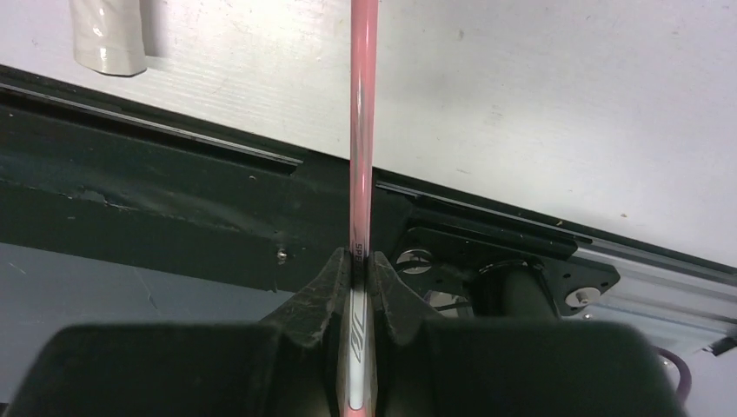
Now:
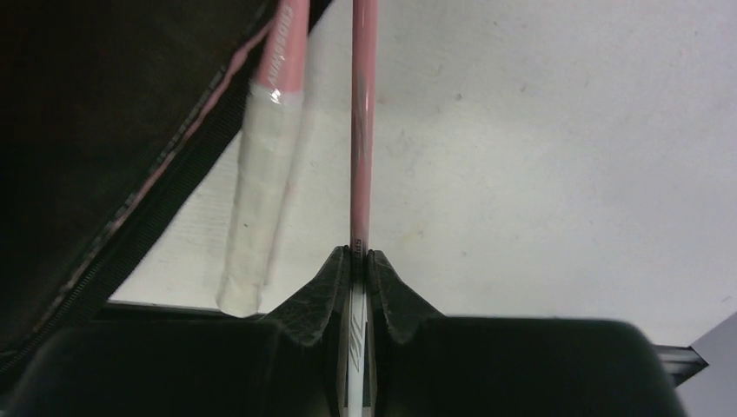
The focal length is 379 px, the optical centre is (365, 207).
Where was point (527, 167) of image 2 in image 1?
out of view
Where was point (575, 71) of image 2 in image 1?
out of view
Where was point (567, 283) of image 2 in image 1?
[618, 126]
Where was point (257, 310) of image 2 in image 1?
[164, 104]
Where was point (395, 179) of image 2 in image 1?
out of view
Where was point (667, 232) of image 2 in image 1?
out of view
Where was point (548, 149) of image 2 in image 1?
out of view
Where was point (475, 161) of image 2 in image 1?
out of view
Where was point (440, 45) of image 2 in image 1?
out of view
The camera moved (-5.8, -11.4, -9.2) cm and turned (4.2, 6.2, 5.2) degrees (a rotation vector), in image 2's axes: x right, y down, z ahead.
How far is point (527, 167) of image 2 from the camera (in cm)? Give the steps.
In image 1: out of view, so can't triangulate
Estimated depth ~ 24.9 cm
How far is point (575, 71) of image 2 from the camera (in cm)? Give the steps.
In image 1: out of view, so can't triangulate
Estimated depth ~ 21.1 cm
